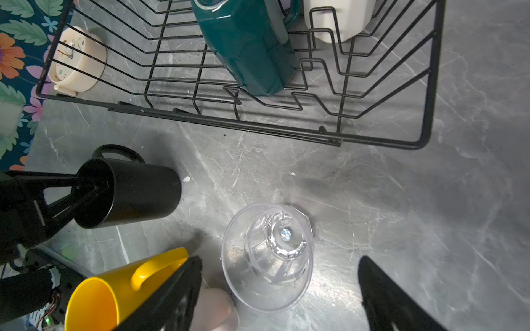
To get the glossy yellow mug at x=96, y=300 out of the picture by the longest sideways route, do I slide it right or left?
right
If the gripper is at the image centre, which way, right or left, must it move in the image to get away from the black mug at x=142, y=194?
right
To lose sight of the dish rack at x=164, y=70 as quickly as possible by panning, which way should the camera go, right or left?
right
